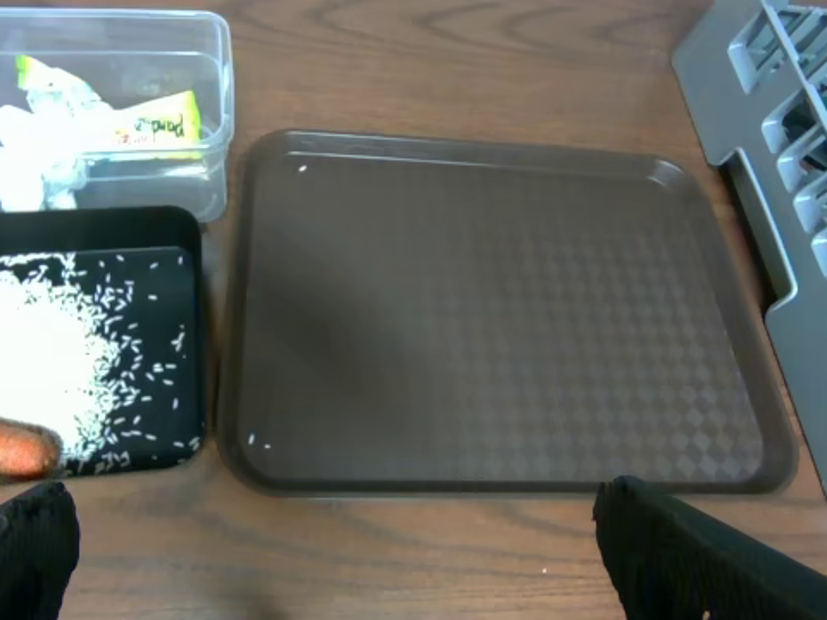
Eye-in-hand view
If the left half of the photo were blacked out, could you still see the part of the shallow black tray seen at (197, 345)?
No

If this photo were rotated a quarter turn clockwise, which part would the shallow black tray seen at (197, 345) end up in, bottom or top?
Top

